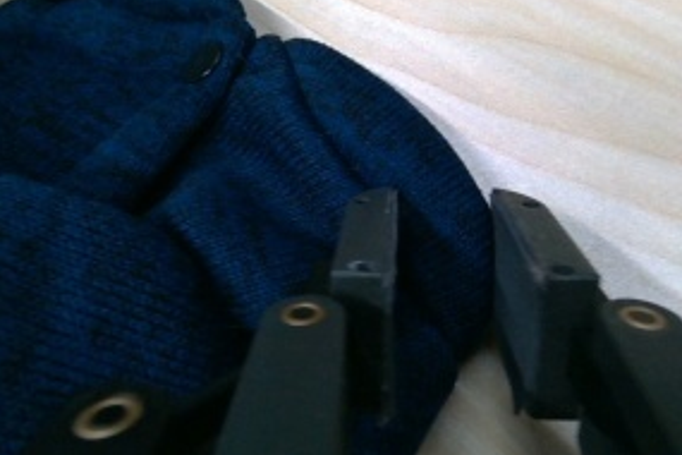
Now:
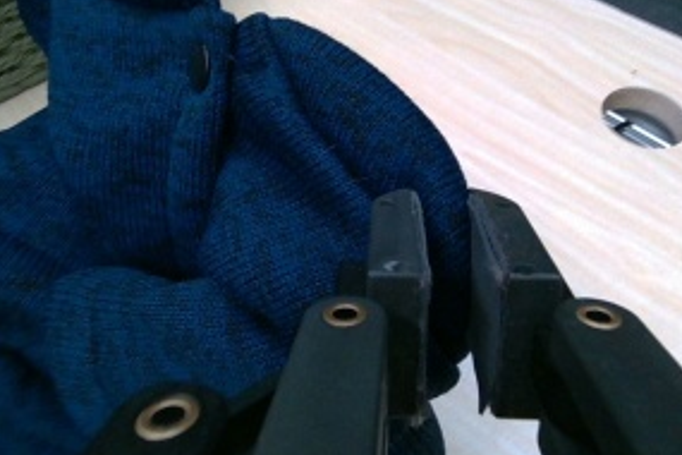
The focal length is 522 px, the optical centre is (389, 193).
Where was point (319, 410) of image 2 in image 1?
on the gripper
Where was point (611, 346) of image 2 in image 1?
on the gripper
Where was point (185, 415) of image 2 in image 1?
on the gripper
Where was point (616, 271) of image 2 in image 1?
out of view
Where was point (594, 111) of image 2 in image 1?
out of view
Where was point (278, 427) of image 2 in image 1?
on the gripper
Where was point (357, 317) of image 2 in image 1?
on the gripper
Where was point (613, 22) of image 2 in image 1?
out of view
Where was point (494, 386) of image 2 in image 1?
on the gripper
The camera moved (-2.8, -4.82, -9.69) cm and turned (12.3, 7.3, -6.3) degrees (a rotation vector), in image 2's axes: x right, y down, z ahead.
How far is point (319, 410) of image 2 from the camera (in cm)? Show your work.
Match in image 1: it moves with the camera, so can't triangulate
Depth by eye: about 5.2 cm
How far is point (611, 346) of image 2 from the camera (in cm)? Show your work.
Match in image 1: it moves with the camera, so can't triangulate
Depth by eye: about 6.2 cm
